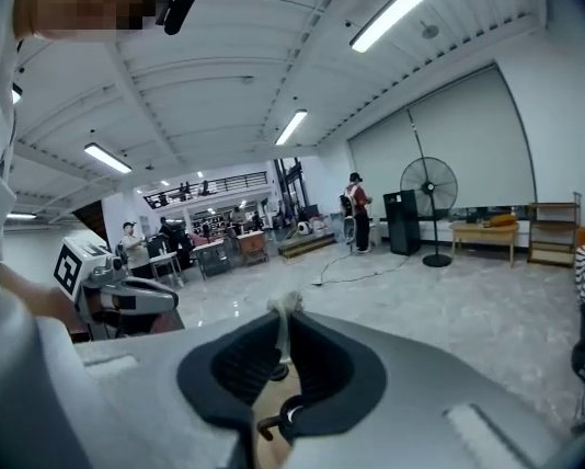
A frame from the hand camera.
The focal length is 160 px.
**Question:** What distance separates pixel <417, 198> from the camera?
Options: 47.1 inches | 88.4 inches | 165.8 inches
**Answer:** 88.4 inches

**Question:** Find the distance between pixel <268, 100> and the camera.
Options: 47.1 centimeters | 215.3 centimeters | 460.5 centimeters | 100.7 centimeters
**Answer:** 215.3 centimeters

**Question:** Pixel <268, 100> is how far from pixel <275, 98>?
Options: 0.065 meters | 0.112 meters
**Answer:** 0.112 meters

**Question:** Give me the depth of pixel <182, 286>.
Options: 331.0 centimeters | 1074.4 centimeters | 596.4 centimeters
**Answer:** 331.0 centimeters

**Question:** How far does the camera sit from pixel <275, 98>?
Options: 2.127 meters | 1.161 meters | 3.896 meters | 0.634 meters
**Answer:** 2.127 meters

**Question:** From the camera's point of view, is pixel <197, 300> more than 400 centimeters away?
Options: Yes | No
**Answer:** No

